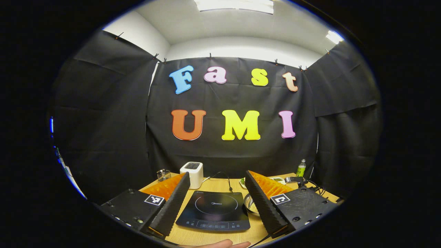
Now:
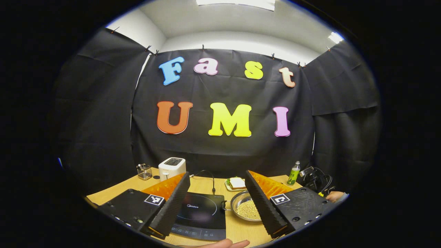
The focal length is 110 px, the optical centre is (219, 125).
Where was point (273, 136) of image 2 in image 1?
[280, 138]
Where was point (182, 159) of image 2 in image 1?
[200, 163]
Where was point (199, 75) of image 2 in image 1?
[209, 83]
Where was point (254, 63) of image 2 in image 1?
[260, 70]
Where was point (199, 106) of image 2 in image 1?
[211, 114]
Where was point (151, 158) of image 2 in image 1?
[167, 164]
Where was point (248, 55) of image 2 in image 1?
[254, 63]
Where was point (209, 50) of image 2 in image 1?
[216, 58]
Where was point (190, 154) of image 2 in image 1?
[205, 158]
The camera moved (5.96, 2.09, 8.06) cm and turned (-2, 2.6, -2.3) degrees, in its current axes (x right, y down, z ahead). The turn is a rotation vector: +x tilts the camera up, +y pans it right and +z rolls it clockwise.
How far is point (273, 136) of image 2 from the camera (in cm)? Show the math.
In image 1: (280, 138)
Lens distortion: too large to triangulate
Estimated depth ~ 83.4 cm
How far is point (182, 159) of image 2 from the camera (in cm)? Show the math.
In image 1: (200, 163)
Lens distortion: too large to triangulate
Estimated depth ~ 65.2 cm
